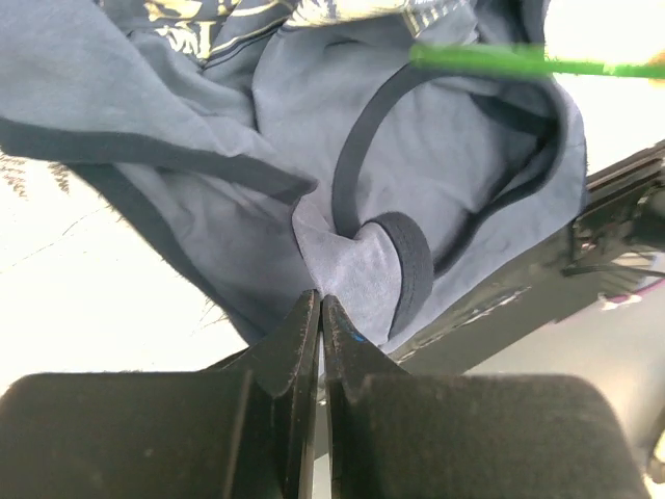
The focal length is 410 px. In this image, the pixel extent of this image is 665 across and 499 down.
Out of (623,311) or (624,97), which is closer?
(624,97)

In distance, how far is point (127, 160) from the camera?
0.182 meters

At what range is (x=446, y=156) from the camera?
0.938 feet

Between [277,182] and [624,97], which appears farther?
[624,97]

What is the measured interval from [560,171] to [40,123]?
0.316 metres

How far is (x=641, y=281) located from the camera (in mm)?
450

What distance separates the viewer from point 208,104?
0.211 metres

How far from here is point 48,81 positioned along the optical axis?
0.501 feet

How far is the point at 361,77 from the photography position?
9.29 inches

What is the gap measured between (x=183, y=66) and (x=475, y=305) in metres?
0.290

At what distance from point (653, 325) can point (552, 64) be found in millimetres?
487

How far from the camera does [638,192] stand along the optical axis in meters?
0.384

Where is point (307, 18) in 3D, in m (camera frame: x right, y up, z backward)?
(-0.007, 0.092, -0.158)

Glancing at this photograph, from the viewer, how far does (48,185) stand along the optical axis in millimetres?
197

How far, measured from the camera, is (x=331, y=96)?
23.8 centimetres

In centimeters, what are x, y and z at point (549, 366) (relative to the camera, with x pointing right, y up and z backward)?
(24.4, -12.3, -43.8)

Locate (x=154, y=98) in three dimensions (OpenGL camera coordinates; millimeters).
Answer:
(-72, 65, -171)

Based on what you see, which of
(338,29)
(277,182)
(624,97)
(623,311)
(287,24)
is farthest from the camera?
(623,311)

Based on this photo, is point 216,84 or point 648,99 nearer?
point 216,84

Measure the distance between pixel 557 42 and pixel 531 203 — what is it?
0.386 ft

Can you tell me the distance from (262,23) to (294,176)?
0.079m

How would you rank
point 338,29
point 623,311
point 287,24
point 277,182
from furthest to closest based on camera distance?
point 623,311 → point 277,182 → point 338,29 → point 287,24

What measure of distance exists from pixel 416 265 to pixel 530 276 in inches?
8.38
